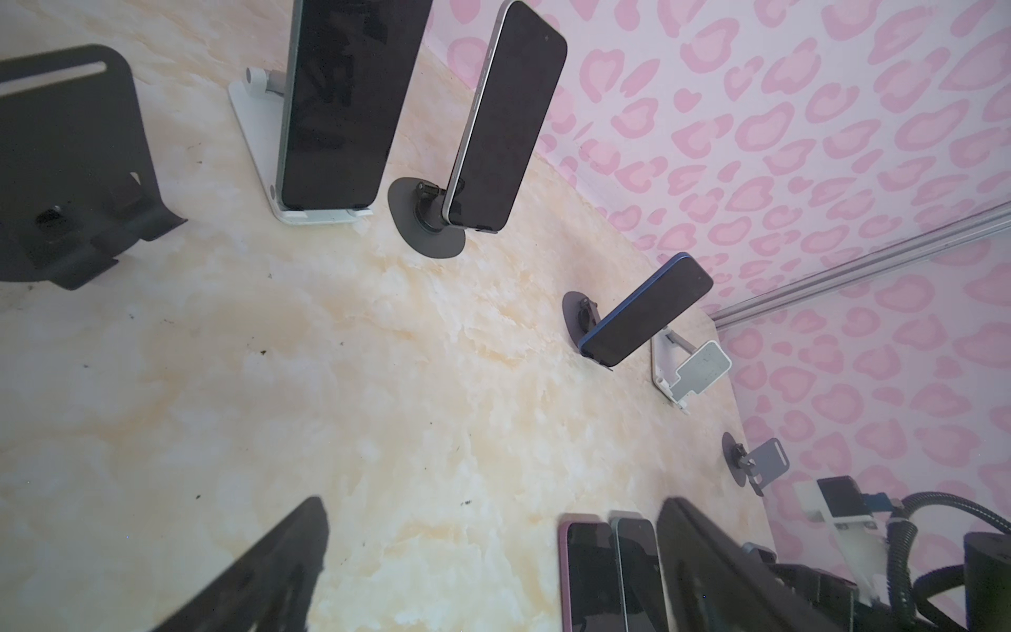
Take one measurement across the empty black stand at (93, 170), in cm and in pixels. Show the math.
Actual size: about 9.2 cm
Endpoints: (93, 44), (93, 279)
Size in the image = 279 - 44 = 235 px
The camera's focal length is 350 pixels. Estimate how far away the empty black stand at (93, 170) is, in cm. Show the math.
Depth = focal length * actual size / size in the image = 350 * 9.2 / 235 = 13.7 cm
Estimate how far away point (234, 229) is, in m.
0.227
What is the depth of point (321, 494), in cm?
20.7
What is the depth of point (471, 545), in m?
0.256
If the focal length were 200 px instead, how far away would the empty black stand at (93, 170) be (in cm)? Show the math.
Depth = focal length * actual size / size in the image = 200 * 9.2 / 235 = 7.8 cm
